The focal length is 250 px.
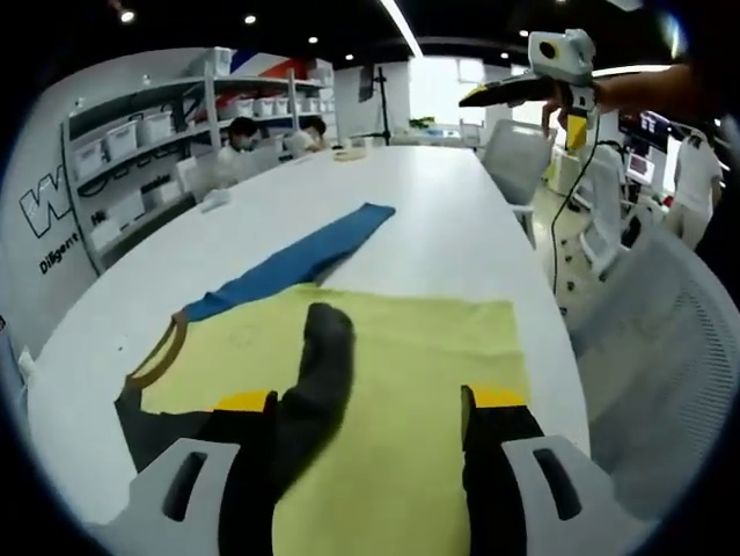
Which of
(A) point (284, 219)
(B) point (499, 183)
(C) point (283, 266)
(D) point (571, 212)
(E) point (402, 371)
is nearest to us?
(E) point (402, 371)

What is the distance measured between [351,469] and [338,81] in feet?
19.656

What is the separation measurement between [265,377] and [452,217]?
0.434 meters

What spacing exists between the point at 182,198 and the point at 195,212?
4.415ft

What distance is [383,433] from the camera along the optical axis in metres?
0.157

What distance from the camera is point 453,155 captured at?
117.9cm

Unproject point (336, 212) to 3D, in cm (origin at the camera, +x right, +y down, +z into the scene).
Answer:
(-7.5, -14.6, 53.4)

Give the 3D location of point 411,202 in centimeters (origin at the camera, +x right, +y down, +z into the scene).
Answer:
(9.8, -17.9, 55.6)

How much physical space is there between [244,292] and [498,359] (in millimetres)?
317

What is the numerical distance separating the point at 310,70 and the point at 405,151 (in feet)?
12.806

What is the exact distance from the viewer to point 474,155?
1220 millimetres

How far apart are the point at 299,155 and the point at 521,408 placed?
8.003 ft

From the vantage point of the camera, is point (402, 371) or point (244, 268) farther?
point (244, 268)

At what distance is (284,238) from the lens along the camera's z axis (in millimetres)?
451

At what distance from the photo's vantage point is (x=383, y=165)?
3.240ft

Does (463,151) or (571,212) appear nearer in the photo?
(463,151)

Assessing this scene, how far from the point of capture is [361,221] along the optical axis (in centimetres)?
46.6

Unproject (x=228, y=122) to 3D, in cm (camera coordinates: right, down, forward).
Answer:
(-146.9, -159.9, 185.1)

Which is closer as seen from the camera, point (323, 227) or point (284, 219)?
point (323, 227)

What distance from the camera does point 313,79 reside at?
3.342 meters

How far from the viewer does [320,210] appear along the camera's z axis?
0.558m

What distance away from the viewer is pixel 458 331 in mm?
232

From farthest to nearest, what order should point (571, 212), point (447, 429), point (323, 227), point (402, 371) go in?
point (571, 212)
point (323, 227)
point (402, 371)
point (447, 429)
